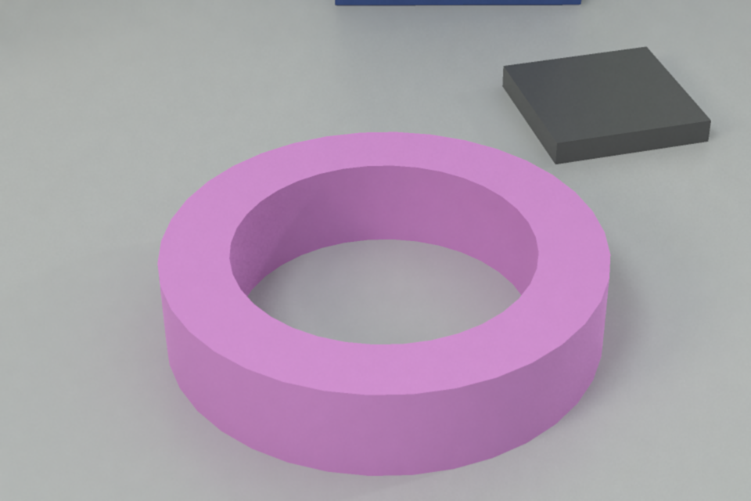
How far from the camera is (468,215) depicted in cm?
40.6

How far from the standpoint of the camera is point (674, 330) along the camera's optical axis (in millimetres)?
386

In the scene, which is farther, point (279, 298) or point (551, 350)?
point (279, 298)

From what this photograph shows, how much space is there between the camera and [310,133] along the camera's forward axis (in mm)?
467

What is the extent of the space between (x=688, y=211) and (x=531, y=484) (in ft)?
0.40

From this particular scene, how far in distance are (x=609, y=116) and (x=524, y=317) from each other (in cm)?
12.6

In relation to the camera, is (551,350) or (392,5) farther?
(392,5)

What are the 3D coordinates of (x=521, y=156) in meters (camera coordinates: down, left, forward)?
(-0.028, -0.044, 0.455)

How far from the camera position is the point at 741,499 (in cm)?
33.7

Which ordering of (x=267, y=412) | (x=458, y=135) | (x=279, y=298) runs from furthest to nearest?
(x=458, y=135) → (x=279, y=298) → (x=267, y=412)

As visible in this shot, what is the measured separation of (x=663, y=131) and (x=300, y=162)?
0.12 metres

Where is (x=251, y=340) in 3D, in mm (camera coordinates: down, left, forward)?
(21, 28, 346)

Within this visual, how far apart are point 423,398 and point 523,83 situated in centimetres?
17.1

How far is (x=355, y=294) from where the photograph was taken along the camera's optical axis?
0.40 meters

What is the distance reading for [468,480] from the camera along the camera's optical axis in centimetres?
34.3

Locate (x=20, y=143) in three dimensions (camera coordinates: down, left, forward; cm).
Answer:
(-3.2, 10.8, 46.3)

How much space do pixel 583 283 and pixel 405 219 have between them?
69 mm

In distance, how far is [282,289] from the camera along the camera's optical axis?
0.40 meters

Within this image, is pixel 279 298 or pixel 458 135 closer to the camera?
pixel 279 298

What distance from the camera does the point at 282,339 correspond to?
34.6 centimetres

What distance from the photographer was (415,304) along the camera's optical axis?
1.299 ft

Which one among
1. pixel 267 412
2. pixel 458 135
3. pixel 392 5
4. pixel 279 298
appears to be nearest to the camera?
pixel 267 412

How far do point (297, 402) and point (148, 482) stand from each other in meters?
0.04
